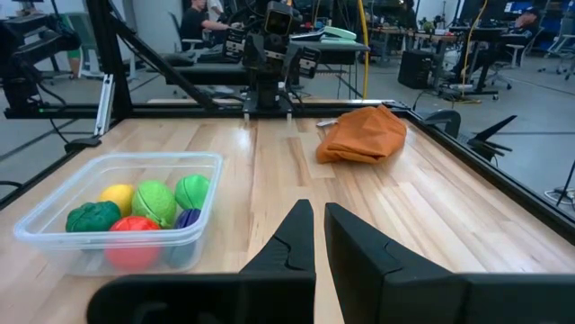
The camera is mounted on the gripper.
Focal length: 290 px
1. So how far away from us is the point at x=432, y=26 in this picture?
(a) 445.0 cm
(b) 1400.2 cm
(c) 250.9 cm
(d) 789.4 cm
(a) 445.0 cm
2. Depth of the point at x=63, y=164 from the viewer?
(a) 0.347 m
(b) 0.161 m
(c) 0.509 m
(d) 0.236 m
(c) 0.509 m
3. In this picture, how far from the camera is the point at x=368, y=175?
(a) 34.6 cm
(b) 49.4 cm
(b) 49.4 cm
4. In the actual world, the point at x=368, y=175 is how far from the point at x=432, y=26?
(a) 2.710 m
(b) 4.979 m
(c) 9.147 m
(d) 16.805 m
(b) 4.979 m
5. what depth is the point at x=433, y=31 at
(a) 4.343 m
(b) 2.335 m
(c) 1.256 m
(a) 4.343 m
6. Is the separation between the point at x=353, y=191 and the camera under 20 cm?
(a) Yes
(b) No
(b) No
